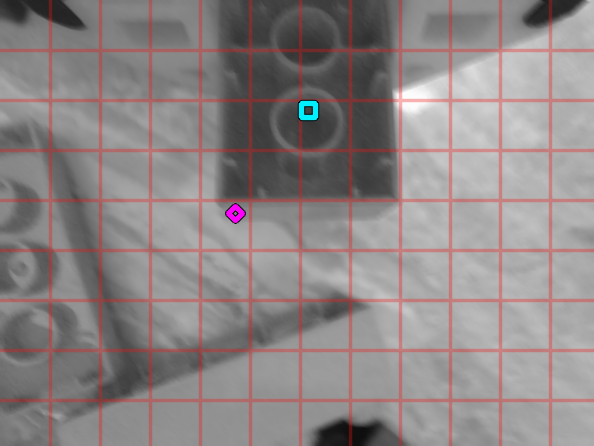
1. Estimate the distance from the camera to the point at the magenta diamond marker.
~78 mm
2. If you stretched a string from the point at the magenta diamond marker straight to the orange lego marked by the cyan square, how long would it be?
~24 mm
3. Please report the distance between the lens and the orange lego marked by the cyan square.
~78 mm
